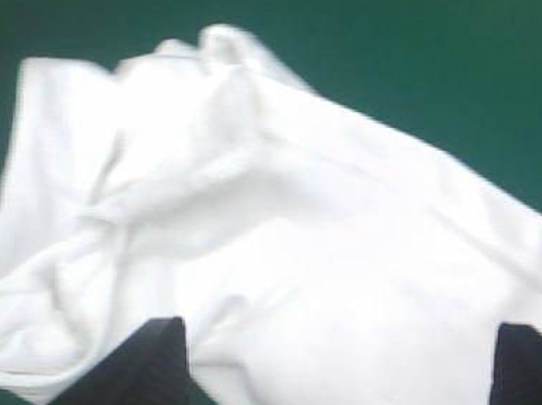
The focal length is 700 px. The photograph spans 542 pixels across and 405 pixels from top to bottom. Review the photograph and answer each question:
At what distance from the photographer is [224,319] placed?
1.007 ft

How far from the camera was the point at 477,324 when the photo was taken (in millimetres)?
267

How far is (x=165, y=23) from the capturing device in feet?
1.292

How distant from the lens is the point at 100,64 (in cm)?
41.3

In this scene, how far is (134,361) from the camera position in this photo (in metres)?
0.102

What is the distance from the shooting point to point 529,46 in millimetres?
286

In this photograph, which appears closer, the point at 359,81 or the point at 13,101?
the point at 359,81

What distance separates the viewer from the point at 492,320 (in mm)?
265

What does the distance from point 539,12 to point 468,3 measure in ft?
0.104

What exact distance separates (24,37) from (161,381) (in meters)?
0.394

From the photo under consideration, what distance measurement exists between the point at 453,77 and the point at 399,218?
6.7 centimetres

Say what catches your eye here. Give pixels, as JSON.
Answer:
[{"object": "T-shirt", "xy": [303, 292]}]

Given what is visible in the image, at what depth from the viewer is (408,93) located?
30.8 centimetres

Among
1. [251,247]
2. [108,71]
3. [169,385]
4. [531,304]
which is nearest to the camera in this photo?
[169,385]

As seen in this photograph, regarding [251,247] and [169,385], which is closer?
[169,385]

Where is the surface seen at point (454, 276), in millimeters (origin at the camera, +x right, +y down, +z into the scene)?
(73, 30, 276)

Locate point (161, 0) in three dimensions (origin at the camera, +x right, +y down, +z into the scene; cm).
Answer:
(-6.1, -11.4, 40.1)

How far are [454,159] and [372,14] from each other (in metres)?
0.085
